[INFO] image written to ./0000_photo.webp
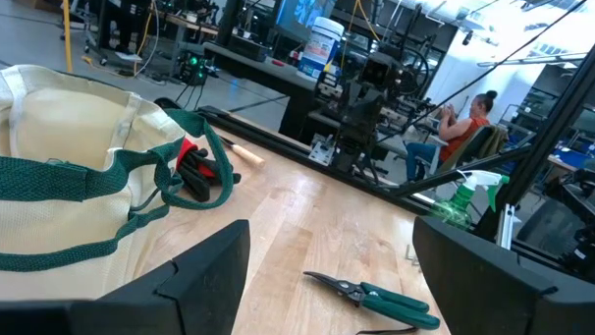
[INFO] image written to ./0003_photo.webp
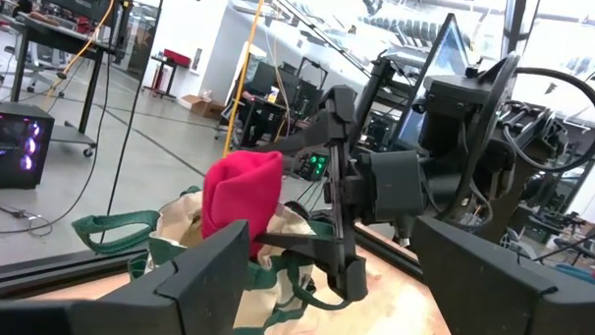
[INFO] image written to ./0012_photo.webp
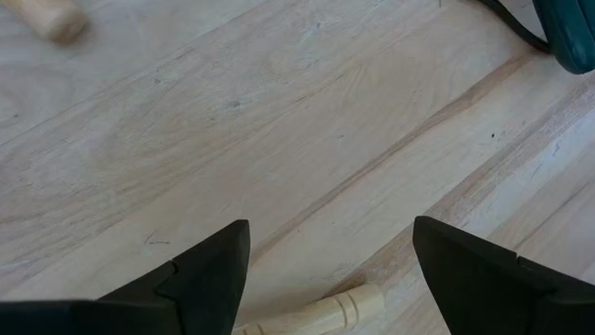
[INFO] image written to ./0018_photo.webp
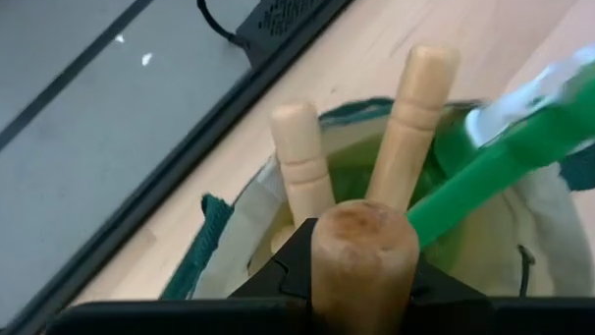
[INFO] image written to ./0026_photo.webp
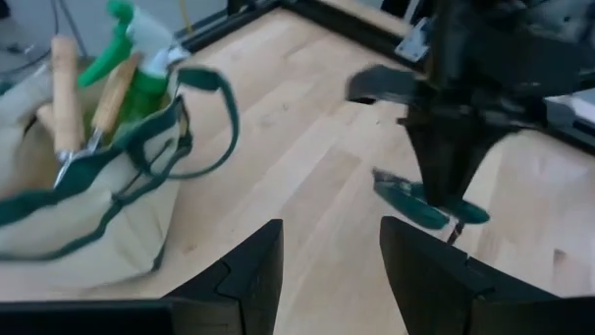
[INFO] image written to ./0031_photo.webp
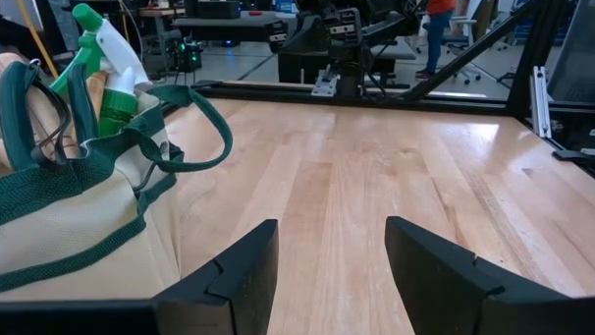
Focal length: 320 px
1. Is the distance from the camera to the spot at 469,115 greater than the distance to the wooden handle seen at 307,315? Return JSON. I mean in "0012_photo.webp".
{"result": true}
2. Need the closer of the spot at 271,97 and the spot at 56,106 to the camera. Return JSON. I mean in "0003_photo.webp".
{"result": "spot at 56,106"}
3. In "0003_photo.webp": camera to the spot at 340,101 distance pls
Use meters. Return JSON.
{"result_m": 0.3}
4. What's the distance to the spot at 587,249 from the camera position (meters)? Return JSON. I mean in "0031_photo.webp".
{"result_m": 0.3}
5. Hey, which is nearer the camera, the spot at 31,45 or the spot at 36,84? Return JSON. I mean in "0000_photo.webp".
{"result": "spot at 36,84"}
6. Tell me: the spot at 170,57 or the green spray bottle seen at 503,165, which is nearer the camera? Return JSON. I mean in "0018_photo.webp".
{"result": "green spray bottle seen at 503,165"}
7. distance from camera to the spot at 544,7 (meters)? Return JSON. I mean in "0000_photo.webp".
{"result_m": 4.1}
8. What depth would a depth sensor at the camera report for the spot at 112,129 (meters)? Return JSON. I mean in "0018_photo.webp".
{"result_m": 1.2}
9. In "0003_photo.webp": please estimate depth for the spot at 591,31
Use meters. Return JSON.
{"result_m": 3.6}
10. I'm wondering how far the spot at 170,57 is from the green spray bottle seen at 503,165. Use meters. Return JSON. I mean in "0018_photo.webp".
{"result_m": 1.4}
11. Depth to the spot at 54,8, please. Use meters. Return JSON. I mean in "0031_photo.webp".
{"result_m": 4.1}
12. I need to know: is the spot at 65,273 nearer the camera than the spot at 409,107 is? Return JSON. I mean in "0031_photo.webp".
{"result": true}
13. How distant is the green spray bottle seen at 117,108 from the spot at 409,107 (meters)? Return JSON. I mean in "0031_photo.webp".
{"result_m": 0.6}
